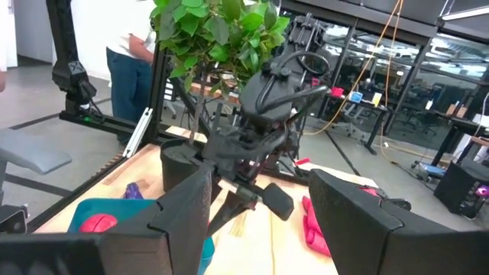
| side offset the black pot at <179, 168> (centimetres) | left: 13.4 |
| distance from camera to the black pot at <179, 168> (centimetres) | 48.7 |
